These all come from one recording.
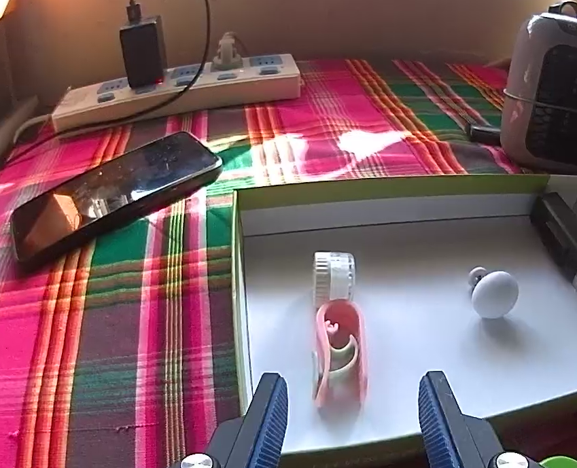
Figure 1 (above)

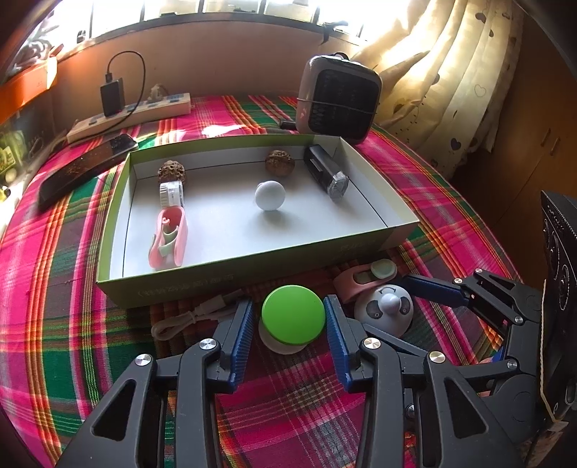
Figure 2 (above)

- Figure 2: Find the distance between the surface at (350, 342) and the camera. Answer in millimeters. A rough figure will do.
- Approx. 79 millimetres.
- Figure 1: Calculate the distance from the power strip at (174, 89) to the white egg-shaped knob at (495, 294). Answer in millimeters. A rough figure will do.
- Approx. 331 millimetres.
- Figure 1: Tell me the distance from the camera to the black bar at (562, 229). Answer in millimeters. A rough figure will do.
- Approx. 213 millimetres.
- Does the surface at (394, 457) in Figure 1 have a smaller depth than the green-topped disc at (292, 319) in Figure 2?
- No.
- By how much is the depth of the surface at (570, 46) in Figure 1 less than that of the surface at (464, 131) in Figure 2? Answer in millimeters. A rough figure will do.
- 326 millimetres.
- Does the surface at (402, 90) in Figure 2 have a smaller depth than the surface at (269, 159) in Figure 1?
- No.
